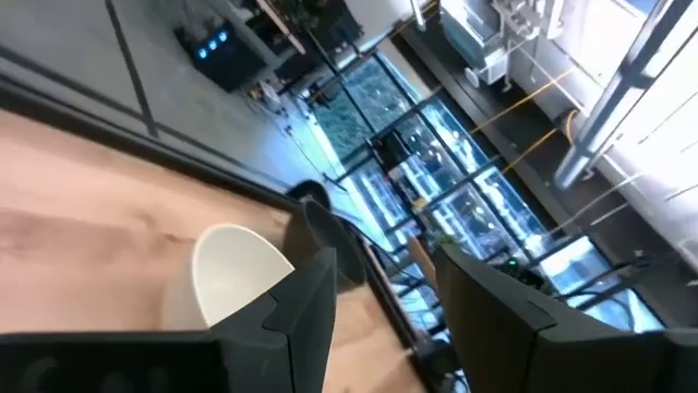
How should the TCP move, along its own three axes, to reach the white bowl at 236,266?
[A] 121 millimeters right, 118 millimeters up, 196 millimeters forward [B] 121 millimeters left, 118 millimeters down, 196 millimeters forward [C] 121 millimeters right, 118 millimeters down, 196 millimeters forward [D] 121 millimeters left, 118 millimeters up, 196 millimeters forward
B
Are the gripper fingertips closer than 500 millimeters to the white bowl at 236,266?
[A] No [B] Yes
B
